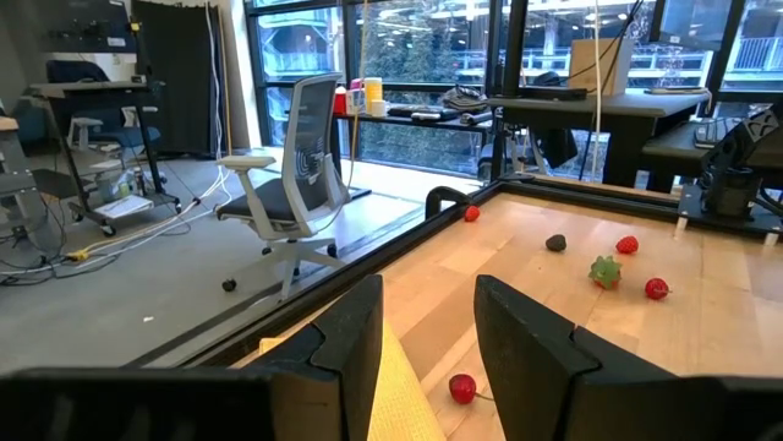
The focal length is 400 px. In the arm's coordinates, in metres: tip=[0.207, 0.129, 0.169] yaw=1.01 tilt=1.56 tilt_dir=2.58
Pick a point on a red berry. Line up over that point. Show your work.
Red berry: at (460, 384)
Where the gripper would land: below the picture
Error right in the picture: about 0.043 m
Error up in the picture: about 0.156 m
Picture right, in the arm's axes = (cos(yaw), sin(yaw)) = (cos(1.01), sin(1.01)) = (0.532, 0.847)
Picture up, in the arm's axes = (-sin(yaw), cos(yaw)) = (-0.847, 0.532)
Move = error right * picture right + error up * picture up = 0.043 * (0.532, 0.847) + 0.156 * (-0.847, 0.532) = (-0.109, 0.119) m
Goal = tip + move = (0.207, 0.129) + (-0.109, 0.119) = (0.098, 0.248) m
Distance to move = sqrt((-0.109)^2 + 0.119^2) = 0.161 m
Already lined up (within 0.02 m)? 0.161 >= 0.02, so no
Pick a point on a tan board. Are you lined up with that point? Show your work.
Tan board: at (707, 331)
Where the gripper would land: below the picture
Error right in the picture: about 0.306 m
Error up in the picture: about 0.240 m
Picture right, in the arm's axes = (cos(yaw), sin(yaw)) = (cos(1.01), sin(1.01)) = (0.532, 0.847)
Picture up, in the arm's axes = (-sin(yaw), cos(yaw)) = (-0.847, 0.532)
Move = error right * picture right + error up * picture up = 0.306 * (0.532, 0.847) + 0.240 * (-0.847, 0.532) = (-0.040, 0.387) m
Goal = tip + move = (0.207, 0.129) + (-0.040, 0.387) = (0.167, 0.516) m
Distance to move = sqrt((-0.040)^2 + 0.387^2) = 0.389 m
Lined up (within 0.02 m)? 0.389 >= 0.02, so no
